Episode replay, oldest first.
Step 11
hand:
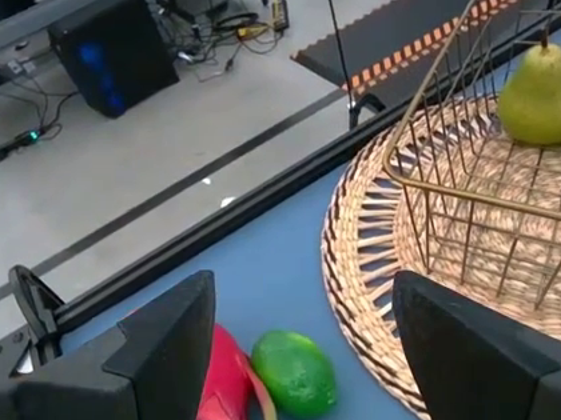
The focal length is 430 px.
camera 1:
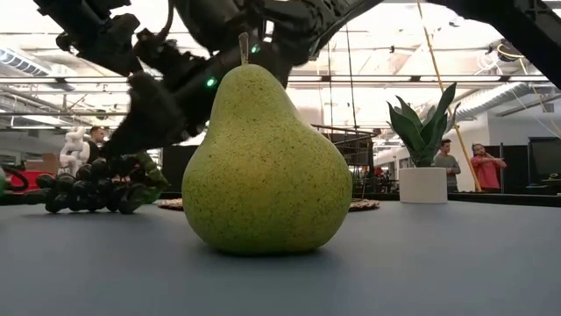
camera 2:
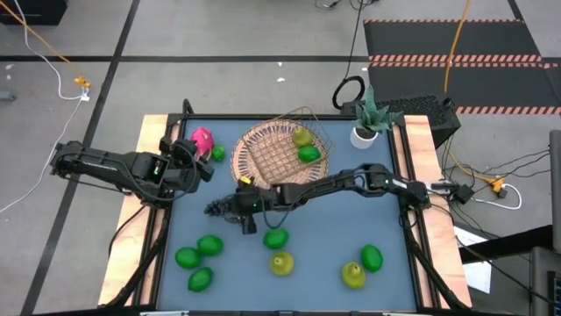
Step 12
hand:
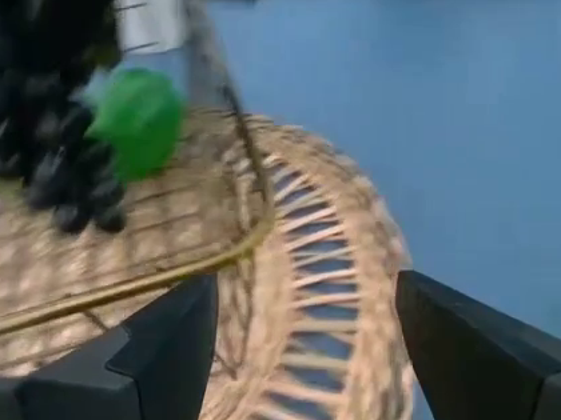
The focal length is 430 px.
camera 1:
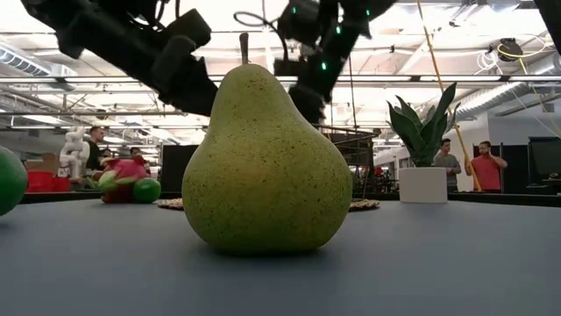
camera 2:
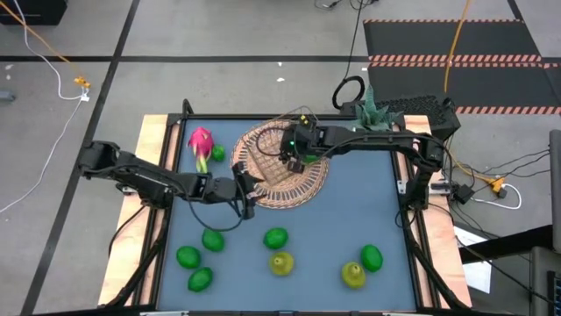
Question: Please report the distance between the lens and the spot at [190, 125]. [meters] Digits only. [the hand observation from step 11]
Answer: 2.17

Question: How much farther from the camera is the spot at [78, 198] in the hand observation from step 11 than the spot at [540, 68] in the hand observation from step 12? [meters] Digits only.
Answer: 1.62

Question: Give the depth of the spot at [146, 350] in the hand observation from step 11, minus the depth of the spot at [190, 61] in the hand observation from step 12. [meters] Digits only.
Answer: -0.38

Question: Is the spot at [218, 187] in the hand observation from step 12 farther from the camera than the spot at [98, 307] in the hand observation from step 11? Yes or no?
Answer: No.

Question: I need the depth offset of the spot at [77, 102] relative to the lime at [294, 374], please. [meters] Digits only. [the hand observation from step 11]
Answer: 2.36

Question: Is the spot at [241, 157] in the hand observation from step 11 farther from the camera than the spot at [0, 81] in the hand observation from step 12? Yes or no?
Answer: Yes.

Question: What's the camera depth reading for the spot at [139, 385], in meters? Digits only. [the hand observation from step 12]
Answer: 0.06

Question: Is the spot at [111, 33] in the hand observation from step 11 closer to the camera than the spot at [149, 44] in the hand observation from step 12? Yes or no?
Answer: No.

